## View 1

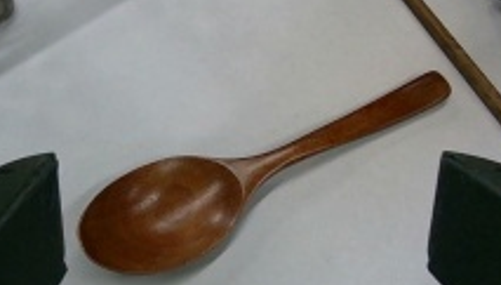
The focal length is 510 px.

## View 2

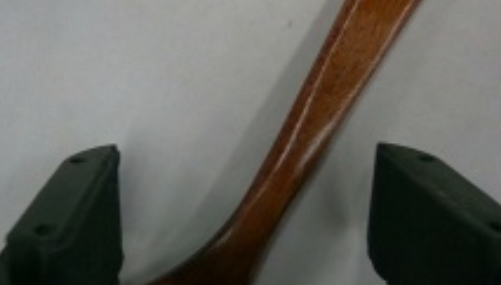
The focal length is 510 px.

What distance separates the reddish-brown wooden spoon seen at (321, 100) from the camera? That's 0.109 metres.
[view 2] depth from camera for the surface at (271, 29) Its depth is about 0.113 metres.
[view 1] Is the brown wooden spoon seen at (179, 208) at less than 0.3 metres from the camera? yes
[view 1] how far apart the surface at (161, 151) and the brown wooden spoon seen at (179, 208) Roughly 0.034 metres in a straight line.
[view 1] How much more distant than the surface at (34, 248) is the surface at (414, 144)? The surface at (414, 144) sits 0.161 metres further back.
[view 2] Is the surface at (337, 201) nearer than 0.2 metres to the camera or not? yes
